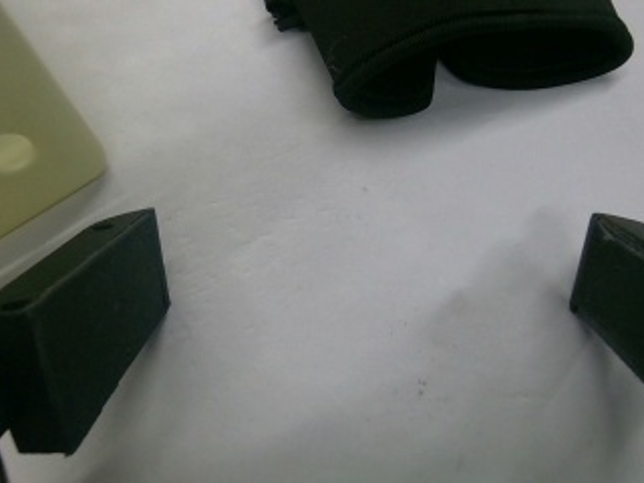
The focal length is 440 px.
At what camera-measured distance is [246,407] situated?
89 mm

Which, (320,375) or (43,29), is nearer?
(320,375)

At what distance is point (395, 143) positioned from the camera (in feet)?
0.38

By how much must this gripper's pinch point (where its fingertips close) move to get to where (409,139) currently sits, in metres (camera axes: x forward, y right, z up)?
(0.004, 0.008, 0.029)

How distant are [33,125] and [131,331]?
47 mm

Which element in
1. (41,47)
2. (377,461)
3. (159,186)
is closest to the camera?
(377,461)

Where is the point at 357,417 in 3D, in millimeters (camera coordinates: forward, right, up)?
(87, 7, -35)

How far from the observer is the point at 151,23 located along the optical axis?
134 millimetres

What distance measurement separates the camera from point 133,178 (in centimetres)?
11.2

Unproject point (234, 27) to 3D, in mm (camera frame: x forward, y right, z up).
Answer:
(133, -26, 65)

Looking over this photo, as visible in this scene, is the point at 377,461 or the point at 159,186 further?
the point at 159,186

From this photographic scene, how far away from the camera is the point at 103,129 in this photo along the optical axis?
4.66 inches

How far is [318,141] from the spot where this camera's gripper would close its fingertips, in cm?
3.3

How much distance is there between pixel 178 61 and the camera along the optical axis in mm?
128

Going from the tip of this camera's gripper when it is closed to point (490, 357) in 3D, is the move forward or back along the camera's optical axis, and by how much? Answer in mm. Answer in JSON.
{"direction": "back", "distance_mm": 20}

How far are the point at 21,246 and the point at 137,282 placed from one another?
46mm

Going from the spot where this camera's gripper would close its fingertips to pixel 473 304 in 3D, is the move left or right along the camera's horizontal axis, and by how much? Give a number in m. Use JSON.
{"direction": "right", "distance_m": 0.019}

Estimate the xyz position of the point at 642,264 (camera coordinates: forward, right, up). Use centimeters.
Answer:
(6.7, 5.2, -0.4)

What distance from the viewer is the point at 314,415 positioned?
8.8 cm

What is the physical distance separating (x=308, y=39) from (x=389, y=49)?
39mm

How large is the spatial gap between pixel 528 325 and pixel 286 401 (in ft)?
0.18

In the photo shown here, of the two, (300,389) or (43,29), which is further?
(43,29)

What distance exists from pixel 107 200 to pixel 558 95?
0.12 metres

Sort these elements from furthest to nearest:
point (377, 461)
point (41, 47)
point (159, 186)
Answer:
point (41, 47) > point (159, 186) > point (377, 461)

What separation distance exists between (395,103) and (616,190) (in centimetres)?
6.1

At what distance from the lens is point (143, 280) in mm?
82

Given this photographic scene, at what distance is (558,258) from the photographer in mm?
100
